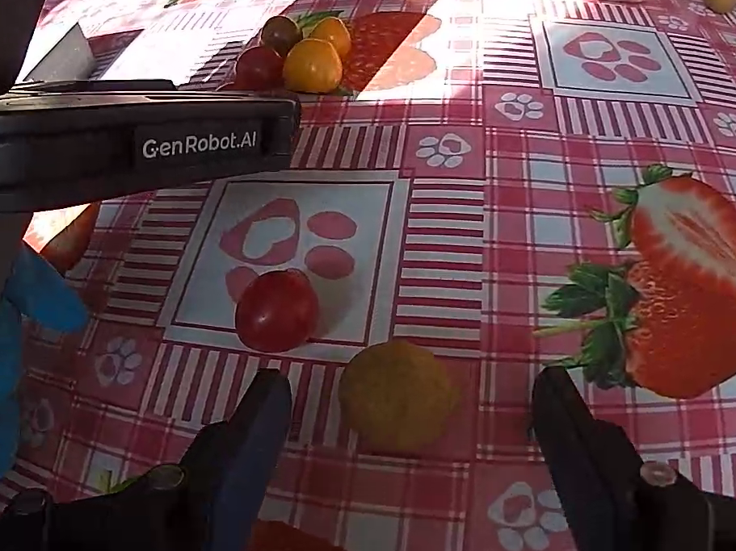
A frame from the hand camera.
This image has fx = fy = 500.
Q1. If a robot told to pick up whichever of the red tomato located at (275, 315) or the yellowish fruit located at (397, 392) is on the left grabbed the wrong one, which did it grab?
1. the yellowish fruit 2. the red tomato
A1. 1. the yellowish fruit

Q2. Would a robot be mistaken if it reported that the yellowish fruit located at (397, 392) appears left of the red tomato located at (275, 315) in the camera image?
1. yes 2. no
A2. 1. yes

